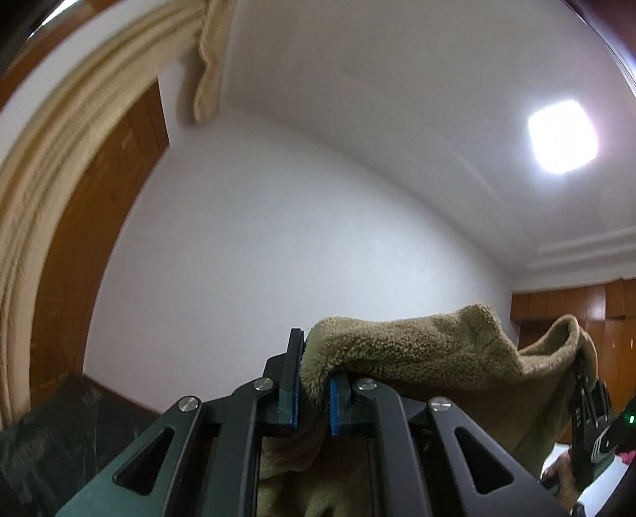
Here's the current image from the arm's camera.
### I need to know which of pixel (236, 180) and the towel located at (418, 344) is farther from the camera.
pixel (236, 180)

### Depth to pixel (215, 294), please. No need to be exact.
about 157 cm

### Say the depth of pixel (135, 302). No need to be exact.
about 136 cm

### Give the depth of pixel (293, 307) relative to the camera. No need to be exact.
about 175 cm

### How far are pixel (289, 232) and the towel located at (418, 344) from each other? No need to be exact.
about 178 cm

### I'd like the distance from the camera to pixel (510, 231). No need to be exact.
about 219 cm

